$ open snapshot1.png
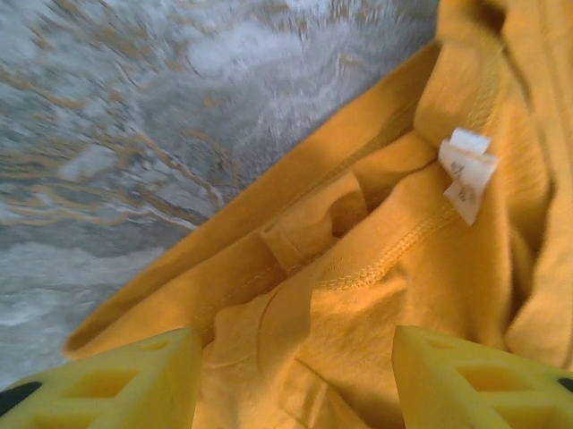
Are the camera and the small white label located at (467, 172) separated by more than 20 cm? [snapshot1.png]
no
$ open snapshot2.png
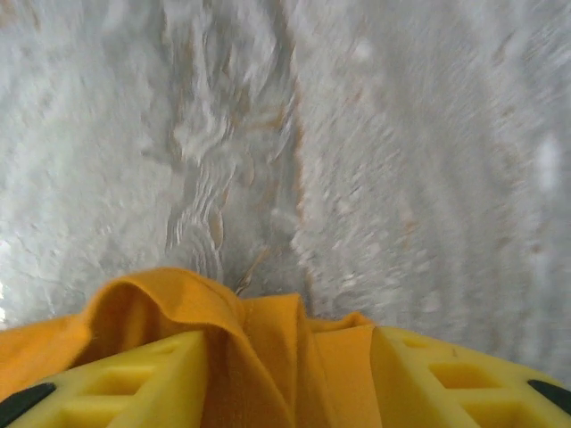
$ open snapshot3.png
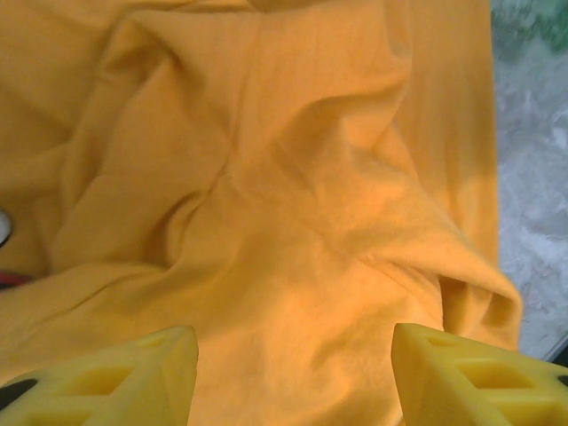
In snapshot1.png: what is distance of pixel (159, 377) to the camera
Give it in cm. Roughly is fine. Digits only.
7
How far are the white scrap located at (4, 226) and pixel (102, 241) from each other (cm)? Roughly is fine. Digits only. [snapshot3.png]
3
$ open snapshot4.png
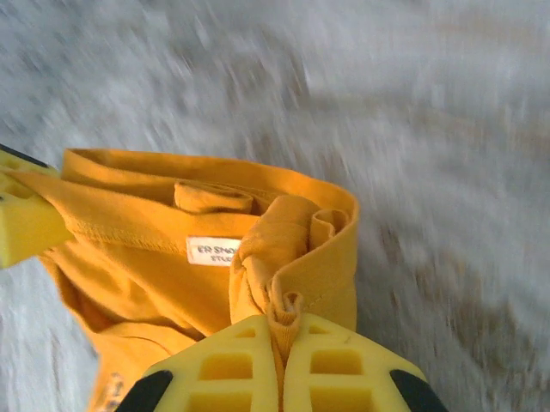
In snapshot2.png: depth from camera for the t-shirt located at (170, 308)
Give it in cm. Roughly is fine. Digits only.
9
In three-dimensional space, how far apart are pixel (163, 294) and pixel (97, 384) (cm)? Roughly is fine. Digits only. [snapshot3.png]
7
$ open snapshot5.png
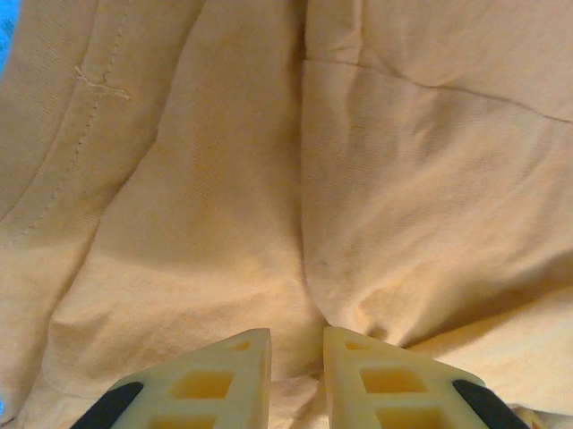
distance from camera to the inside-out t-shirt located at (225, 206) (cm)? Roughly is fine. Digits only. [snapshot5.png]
10
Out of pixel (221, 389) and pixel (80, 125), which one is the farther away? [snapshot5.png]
pixel (80, 125)
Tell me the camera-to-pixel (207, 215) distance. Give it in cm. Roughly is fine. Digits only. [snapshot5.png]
10
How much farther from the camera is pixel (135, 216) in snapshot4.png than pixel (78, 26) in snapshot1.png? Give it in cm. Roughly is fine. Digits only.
6
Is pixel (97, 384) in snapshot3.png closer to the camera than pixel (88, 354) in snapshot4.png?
yes
